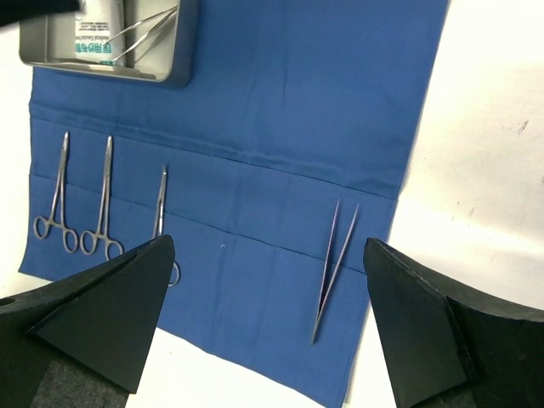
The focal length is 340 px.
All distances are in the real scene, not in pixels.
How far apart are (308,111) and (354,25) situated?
0.074 metres

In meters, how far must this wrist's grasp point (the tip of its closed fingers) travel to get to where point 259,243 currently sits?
0.160

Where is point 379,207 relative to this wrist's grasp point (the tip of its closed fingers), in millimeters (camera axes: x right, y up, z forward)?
(86, 14, 117)

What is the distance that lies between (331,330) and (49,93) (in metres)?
0.401

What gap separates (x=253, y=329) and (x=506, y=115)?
0.274 m

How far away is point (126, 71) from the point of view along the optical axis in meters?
0.328

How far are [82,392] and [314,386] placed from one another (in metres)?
0.266

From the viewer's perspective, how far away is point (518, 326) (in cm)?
5.2

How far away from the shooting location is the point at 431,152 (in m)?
0.249

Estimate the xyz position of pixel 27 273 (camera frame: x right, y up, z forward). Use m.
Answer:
(-0.329, -0.093, 0.433)

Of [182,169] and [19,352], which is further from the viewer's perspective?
[182,169]

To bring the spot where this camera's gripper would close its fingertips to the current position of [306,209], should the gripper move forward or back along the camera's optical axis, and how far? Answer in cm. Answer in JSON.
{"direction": "forward", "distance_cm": 13.9}

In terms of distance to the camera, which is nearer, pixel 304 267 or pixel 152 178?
pixel 304 267

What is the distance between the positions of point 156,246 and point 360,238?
0.185 meters

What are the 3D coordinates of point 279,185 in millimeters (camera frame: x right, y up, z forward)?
(1, 14, 294)

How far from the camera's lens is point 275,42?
281 millimetres

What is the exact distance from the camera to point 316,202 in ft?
0.932

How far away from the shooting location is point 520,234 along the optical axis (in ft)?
0.771

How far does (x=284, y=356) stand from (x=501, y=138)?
25.6 cm

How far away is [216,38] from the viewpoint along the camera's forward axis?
30.0 centimetres

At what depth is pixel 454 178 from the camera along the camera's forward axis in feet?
0.807

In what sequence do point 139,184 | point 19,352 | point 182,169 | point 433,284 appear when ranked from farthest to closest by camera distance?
point 139,184 > point 182,169 > point 433,284 > point 19,352

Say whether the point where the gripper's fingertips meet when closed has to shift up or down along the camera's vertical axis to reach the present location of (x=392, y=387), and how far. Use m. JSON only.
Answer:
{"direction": "down", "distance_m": 0.044}

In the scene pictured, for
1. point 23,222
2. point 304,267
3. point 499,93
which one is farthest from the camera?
point 23,222

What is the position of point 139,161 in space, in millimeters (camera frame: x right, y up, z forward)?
(-144, 43, 346)

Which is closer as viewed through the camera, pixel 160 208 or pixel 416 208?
pixel 416 208

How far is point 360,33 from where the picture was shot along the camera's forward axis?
0.256 m
